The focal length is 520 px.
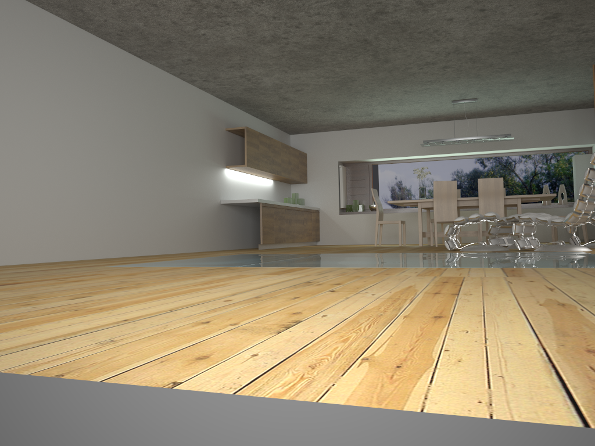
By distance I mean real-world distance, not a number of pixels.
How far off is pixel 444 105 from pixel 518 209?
2330 mm

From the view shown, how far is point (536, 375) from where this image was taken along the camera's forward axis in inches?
29.4

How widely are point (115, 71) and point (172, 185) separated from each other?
1.69 m

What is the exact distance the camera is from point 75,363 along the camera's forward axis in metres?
0.87

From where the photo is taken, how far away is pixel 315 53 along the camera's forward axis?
20.8 ft

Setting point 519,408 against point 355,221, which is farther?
point 355,221

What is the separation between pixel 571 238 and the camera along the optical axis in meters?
6.11

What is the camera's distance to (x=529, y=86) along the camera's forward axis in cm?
795

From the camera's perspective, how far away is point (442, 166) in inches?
422

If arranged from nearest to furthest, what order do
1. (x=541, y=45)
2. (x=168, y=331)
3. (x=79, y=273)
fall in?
(x=168, y=331) < (x=79, y=273) < (x=541, y=45)

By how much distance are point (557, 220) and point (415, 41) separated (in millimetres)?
2555

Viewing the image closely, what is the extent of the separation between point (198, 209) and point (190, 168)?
622mm

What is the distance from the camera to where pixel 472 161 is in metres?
10.5

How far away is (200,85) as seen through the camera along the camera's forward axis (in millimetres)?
7595

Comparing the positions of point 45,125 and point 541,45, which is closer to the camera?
point 45,125

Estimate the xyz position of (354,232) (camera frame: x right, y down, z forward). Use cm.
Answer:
(120, 53, 1084)

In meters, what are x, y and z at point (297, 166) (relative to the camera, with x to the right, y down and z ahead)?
(-0.01, -0.84, 10.65)

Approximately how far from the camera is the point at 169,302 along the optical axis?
168 centimetres

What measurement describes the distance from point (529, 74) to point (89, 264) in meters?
6.33

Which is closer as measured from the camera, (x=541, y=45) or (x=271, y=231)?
(x=541, y=45)

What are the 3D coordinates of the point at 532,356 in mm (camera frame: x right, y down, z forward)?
(391, 249, 858)

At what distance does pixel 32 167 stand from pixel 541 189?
895 centimetres

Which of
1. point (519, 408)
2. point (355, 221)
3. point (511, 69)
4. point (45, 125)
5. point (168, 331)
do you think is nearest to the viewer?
point (519, 408)
